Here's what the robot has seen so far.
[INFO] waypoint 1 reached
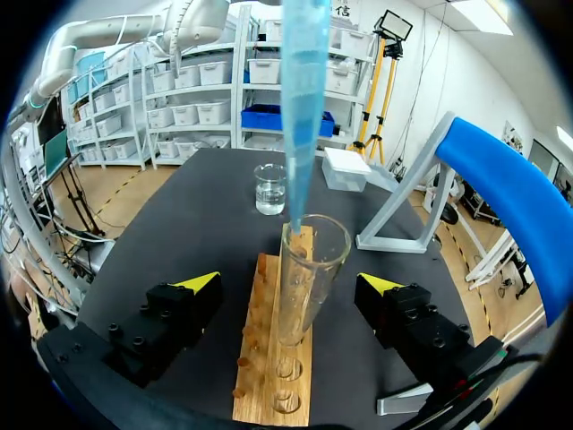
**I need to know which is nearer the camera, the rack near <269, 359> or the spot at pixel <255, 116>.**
rack near <269, 359>

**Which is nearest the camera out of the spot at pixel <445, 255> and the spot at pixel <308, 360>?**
spot at pixel <308, 360>

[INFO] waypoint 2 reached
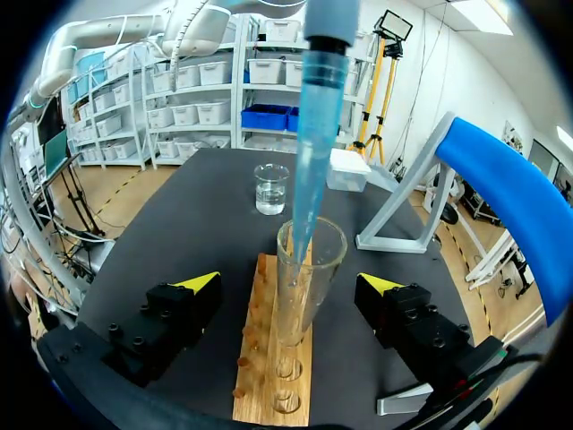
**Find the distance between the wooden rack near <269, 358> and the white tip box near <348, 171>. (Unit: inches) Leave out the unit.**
16.3

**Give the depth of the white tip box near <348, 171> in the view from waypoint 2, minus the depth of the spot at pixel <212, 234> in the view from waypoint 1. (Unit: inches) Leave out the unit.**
4.8

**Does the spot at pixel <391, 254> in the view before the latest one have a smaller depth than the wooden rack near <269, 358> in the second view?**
No

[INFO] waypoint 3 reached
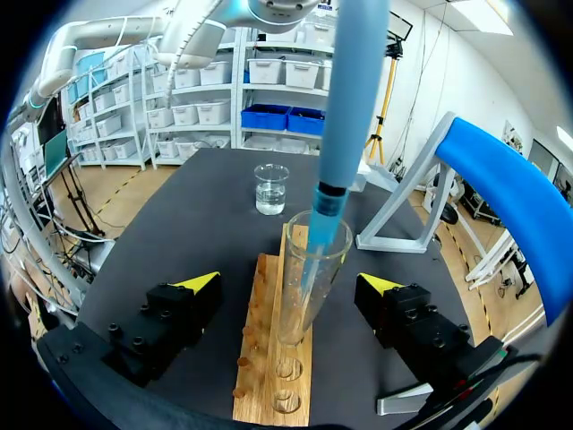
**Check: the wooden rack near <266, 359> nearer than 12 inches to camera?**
Yes

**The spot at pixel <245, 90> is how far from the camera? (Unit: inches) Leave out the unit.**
61.1

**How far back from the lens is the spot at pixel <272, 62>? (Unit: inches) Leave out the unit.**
47.3

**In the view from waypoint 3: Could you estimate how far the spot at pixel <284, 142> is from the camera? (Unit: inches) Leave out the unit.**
76.9

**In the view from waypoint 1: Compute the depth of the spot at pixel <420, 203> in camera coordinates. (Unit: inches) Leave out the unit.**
76.8

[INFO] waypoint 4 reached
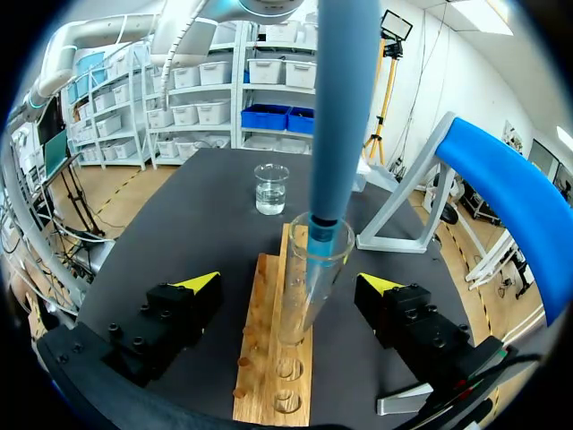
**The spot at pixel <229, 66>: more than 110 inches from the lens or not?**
No

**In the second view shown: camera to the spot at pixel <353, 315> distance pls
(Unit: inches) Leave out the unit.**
8.7

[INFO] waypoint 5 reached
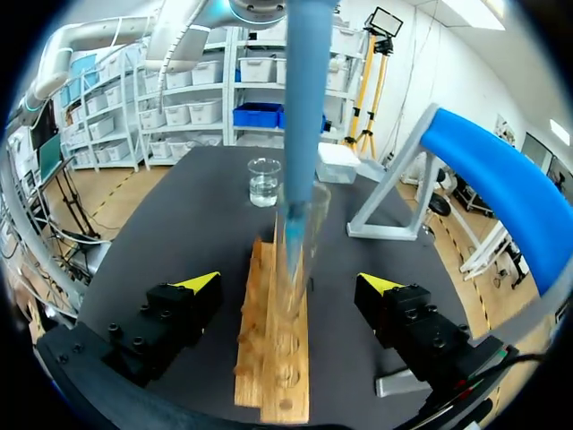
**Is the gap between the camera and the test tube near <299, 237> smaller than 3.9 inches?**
Yes

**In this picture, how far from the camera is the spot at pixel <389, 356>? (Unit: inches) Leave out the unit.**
6.6

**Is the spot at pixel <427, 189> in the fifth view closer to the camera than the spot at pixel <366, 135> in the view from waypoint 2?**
Yes

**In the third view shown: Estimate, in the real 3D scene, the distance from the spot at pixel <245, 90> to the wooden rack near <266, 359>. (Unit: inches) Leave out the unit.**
77.6

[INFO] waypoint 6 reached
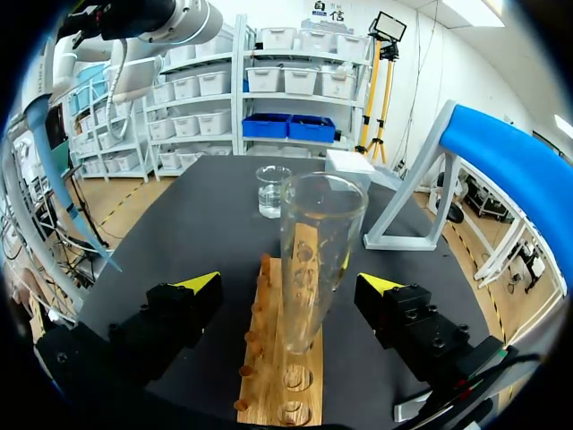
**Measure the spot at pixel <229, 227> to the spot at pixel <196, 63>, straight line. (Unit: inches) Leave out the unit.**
74.7

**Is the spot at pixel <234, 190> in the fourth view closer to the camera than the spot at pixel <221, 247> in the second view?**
No

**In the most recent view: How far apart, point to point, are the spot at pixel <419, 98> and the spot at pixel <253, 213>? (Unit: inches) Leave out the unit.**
102.5

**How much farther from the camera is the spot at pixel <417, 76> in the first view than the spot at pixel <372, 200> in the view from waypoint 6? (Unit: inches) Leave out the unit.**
41.8

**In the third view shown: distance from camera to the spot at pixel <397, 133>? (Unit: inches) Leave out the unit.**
79.6

